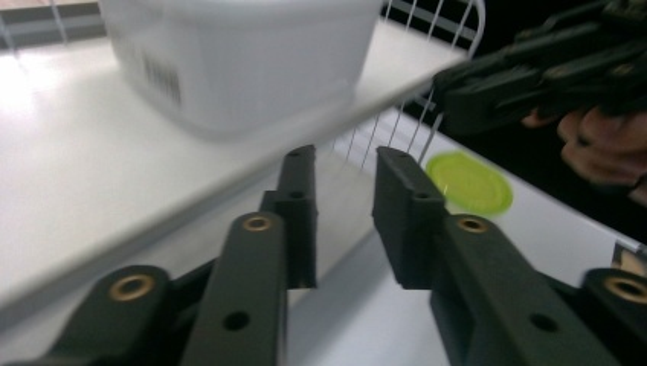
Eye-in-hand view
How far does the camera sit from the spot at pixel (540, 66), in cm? That's 16.8 cm.
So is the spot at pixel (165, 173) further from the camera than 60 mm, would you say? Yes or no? yes
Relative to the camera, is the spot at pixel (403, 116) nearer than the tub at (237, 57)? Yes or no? no
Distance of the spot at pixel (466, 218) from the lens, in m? Its depth is about 0.077 m.
